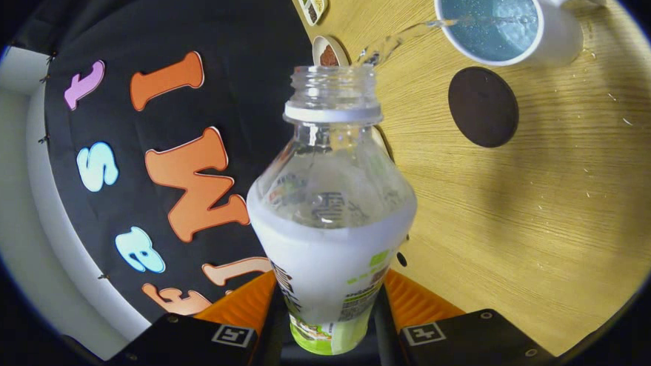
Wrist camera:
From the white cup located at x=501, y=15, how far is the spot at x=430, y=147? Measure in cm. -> Roughly 27.6 cm
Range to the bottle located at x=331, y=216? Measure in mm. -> Roughly 71 mm
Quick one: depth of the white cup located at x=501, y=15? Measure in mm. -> Roughly 138 mm
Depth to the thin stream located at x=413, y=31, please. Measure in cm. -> Roughly 27.2 cm
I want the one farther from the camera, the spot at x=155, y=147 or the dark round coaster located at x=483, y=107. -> The spot at x=155, y=147
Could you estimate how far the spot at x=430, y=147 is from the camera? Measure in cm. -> Roughly 38.3 cm
